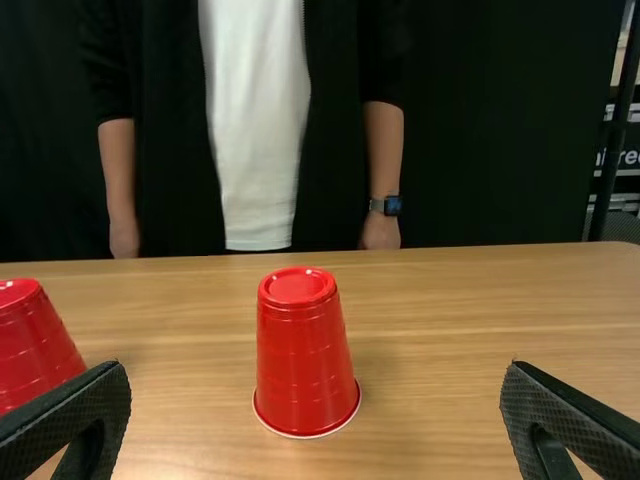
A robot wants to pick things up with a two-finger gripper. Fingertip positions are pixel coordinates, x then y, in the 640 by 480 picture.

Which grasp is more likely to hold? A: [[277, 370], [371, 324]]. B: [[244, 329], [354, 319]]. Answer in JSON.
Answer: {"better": "B", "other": "slips"}

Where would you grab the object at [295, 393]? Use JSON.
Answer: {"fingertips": [[244, 329], [354, 318]]}

